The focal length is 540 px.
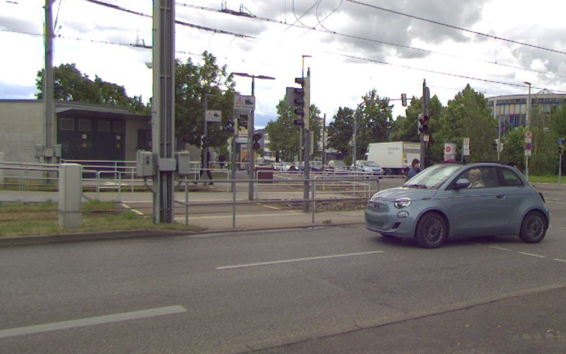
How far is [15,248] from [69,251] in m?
0.99

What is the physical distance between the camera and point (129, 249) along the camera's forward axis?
858 centimetres

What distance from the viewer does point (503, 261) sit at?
25.6 feet

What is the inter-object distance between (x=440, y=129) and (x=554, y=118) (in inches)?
636

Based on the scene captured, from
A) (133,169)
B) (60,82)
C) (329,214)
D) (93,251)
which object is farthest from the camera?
(60,82)

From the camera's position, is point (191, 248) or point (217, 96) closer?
point (191, 248)

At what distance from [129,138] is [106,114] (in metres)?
2.39

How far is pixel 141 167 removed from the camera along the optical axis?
1121cm

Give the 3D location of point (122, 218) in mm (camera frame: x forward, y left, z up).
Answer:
(12201, 3493, -862)

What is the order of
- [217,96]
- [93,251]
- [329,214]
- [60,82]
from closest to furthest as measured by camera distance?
[93,251], [329,214], [217,96], [60,82]

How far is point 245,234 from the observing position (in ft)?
33.2

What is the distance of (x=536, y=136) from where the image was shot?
53.8 m

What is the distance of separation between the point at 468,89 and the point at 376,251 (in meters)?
57.6

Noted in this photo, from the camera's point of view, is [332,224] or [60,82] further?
[60,82]

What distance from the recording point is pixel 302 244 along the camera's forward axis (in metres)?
9.20

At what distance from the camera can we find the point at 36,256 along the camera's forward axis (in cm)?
794

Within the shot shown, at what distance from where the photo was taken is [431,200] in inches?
371

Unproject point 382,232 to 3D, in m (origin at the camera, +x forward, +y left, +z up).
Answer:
(10.67, -2.02, -1.07)

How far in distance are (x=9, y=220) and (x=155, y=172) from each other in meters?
3.29

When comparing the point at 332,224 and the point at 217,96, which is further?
the point at 217,96

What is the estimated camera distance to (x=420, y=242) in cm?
938

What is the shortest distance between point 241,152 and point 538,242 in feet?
124

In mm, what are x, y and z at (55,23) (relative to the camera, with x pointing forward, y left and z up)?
(20665, 8362, 5482)
